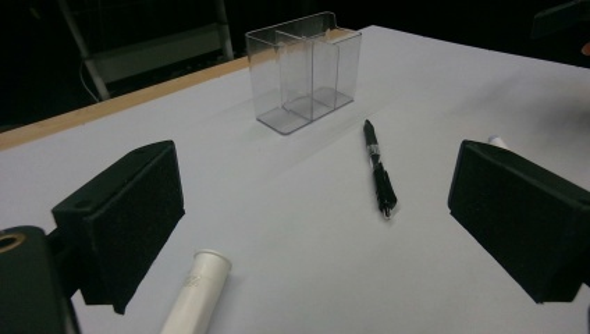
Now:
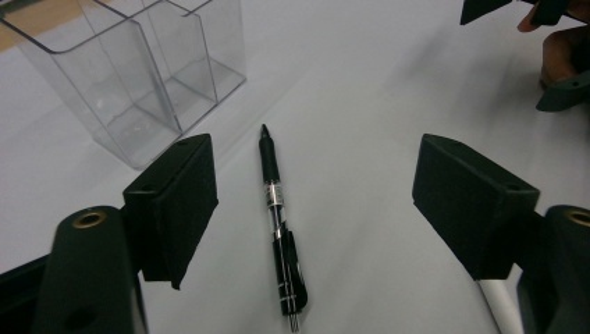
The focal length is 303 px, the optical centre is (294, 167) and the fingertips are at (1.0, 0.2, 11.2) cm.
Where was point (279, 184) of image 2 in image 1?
[377, 145]
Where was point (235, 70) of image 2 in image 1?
[347, 95]
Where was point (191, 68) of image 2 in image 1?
[321, 91]
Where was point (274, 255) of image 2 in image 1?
[374, 178]
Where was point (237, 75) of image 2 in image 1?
[347, 98]
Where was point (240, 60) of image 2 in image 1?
[352, 86]
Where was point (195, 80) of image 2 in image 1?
[322, 97]
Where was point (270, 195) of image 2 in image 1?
[371, 149]
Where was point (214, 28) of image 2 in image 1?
[345, 58]
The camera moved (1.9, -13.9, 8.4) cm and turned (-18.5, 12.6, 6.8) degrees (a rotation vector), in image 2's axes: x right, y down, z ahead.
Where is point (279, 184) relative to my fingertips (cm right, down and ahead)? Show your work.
Same point in image 1: (377, 145)
Lens distortion: small
With the camera's turn undone = (377, 145) rotated by (18.5, -12.6, -6.8) degrees = (303, 37)
Shift in y = 37 − 184 = -147 px
Pixels from centre = 37 − 167 = -130 px
Depth = (focal length × move down − pixels from centre × move ahead) / shift = (303 × (-13.9) − (-130) × 8.4) / (-147) = (-4211.7 − (-1092)) / (-147) = -3119.7 / (-147) = 21.2 cm
Right of the camera = (x − centre x) × depth / focal length = (279 − 294) × 21.2 / 303 = -1.0 cm
Down from the camera = (y − centre y) × depth / focal length = (184 − 167) × 21.2 / 303 = 1.2 cm
From the fingertips = (right, down, depth) − fingertips = (-1.0, 1.2, 21.2) − (1.0, 0.2, 11.2) = (-2.0, 1.0, 10.0) cm
If I closed now, would that point be between the fingertips? no
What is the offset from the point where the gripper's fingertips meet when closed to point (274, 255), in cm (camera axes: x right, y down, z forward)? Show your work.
Same point in image 1: (374, 178)
Lens distortion: small
With the camera's turn undone = (374, 178) rotated by (18.5, -12.6, -6.8) degrees = (302, 73)
Shift in y = 73 − 255 = -182 px
Pixels from centre = 73 − 167 = -94 px
Depth = (focal length × move down − pixels from centre × move ahead) / shift = (303 × (-13.9) − (-94) × 8.4) / (-182) = (-4211.7 − (-789.6)) / (-182) = -3422.1 / (-182) = 18.8 cm
Right of the camera = (x − centre x) × depth / focal length = (274 − 294) × 18.8 / 303 = -1.2 cm
Down from the camera = (y − centre y) × depth / focal length = (255 − 167) × 18.8 / 303 = 5.5 cm
From the fingertips = (right, down, depth) − fingertips = (-1.2, 5.5, 18.8) − (1.0, 0.2, 11.2) = (-2.2, 5.3, 7.6) cm
If I closed now, would that point be between the fingertips? no
